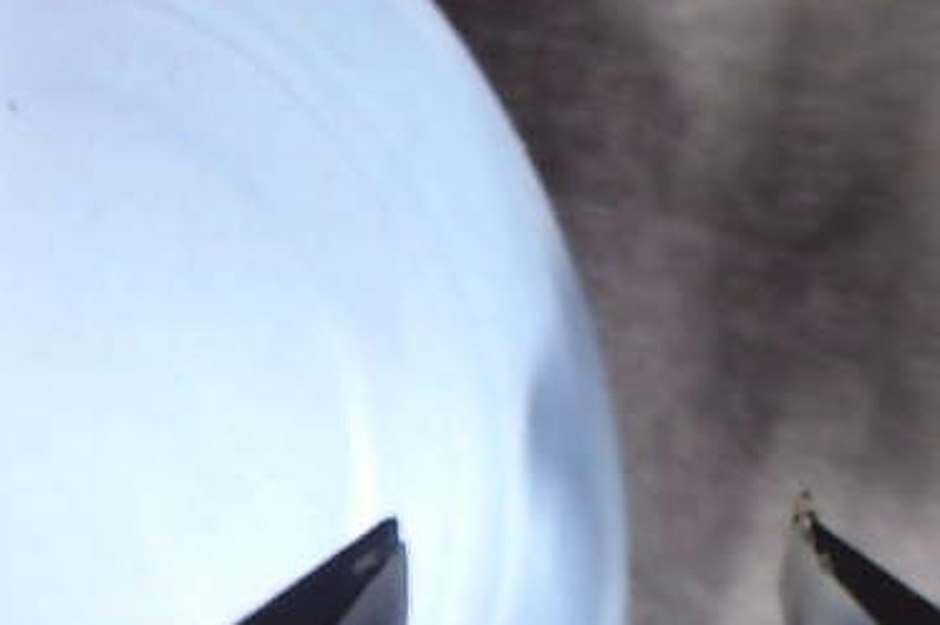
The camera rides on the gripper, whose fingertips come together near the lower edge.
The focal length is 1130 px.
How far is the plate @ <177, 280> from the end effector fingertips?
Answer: 3 inches
